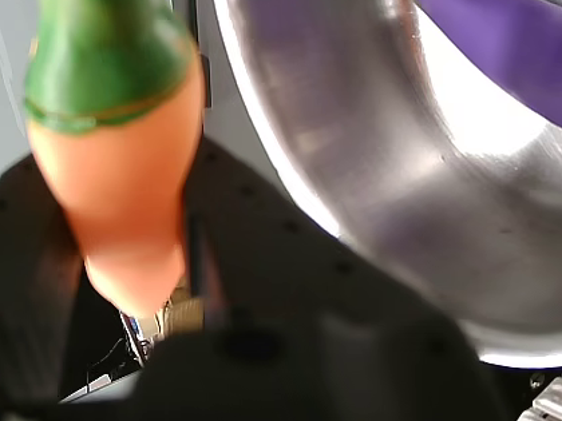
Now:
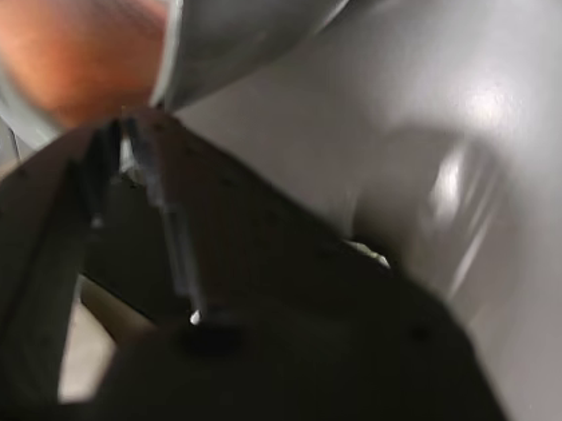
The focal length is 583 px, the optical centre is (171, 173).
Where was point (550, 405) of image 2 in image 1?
out of view
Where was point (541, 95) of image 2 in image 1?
out of view
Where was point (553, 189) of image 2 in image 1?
out of view
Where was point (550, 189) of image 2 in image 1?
out of view
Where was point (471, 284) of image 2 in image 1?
out of view
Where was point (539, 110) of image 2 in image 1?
out of view
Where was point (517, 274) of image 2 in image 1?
out of view
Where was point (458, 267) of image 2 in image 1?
out of view
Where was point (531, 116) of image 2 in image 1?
out of view
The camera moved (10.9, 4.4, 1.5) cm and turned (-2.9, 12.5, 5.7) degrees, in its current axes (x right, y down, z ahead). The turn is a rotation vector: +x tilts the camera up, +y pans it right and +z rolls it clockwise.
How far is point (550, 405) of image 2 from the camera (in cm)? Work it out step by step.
Match in image 1: out of view, so can't triangulate
Depth by eye ≈ 17.0 cm
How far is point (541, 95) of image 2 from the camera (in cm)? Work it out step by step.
Match in image 1: out of view, so can't triangulate
Depth by eye ≈ 14.0 cm
